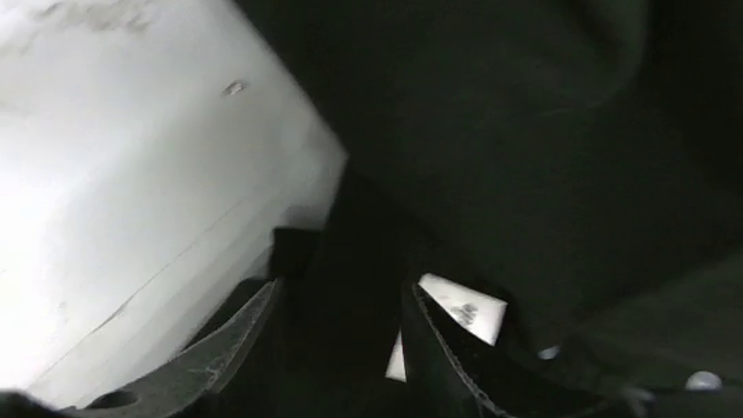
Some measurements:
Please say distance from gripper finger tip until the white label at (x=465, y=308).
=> The white label at (x=465, y=308) is 0.039 m away.
